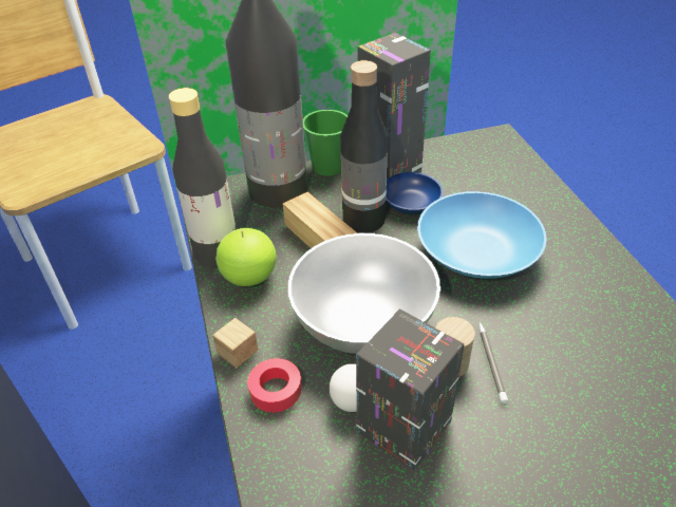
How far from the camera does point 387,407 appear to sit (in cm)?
58.3

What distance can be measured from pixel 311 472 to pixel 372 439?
0.07m

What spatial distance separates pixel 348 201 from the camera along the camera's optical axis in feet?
2.80

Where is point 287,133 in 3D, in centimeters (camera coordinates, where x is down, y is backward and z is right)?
(-15.9, -84.9, -6.6)

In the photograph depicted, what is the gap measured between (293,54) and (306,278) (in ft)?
0.91

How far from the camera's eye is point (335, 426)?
0.66 meters

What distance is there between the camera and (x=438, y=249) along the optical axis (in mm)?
836

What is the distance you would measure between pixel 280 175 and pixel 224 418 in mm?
356

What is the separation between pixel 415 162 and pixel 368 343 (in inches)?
17.60

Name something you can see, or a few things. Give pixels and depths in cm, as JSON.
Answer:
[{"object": "bowl", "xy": [482, 235], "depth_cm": 86.3}, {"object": "block", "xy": [313, 221], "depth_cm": 84.0}]

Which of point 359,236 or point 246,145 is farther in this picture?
point 246,145

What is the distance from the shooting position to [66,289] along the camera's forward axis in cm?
204.5

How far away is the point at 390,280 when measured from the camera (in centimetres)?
78.8

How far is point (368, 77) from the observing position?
2.417ft

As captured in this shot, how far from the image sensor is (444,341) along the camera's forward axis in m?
0.57

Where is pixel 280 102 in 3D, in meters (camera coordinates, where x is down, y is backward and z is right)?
(-0.191, -0.814, -0.073)

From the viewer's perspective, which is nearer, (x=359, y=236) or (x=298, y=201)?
(x=359, y=236)

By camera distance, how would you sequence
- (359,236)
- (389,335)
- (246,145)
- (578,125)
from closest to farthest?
1. (389,335)
2. (359,236)
3. (246,145)
4. (578,125)
